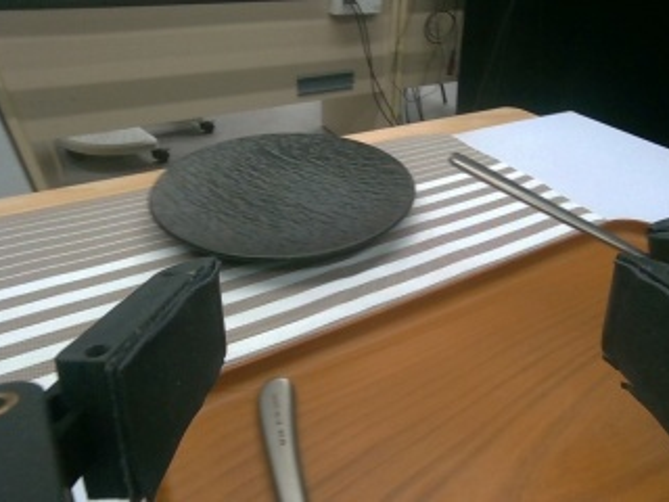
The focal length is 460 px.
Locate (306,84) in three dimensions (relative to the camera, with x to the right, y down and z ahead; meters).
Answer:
(-0.091, -0.551, 1.511)

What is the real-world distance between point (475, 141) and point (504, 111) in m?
0.189

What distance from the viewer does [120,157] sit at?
1.888 metres

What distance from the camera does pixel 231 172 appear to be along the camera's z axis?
0.406m

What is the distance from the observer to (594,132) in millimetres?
531

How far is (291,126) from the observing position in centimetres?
214.0

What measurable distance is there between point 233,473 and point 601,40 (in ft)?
4.706

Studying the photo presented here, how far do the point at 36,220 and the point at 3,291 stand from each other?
3.38 inches

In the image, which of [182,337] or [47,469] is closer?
[47,469]

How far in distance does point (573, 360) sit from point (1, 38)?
137.5cm

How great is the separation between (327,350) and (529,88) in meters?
1.485

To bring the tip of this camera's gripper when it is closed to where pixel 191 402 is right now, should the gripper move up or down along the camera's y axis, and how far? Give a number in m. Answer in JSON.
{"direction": "down", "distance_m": 0.020}

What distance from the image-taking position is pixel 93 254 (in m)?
0.333

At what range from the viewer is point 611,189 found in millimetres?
413

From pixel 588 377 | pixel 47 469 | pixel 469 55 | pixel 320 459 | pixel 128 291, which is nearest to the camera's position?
pixel 47 469

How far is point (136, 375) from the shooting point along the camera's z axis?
0.215ft

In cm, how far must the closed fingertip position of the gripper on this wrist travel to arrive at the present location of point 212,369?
5.0

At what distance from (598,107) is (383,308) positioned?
127.3cm

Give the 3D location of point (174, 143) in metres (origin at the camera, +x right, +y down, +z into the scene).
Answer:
(-0.682, -0.462, 1.995)

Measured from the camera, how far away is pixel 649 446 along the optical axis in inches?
7.87

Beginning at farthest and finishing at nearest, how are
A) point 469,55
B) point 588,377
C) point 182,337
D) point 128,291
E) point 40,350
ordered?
point 469,55
point 128,291
point 40,350
point 588,377
point 182,337

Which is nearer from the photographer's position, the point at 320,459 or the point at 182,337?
the point at 182,337

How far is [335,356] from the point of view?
0.247 metres

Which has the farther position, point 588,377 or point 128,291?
point 128,291

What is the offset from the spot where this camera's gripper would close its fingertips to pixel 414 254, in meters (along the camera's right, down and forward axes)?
(0.041, -0.005, 0.216)

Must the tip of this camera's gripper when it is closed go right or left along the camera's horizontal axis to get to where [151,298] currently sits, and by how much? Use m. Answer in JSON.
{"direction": "left", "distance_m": 0.048}

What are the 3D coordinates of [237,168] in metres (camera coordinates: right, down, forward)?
(-0.086, -0.074, 0.413)
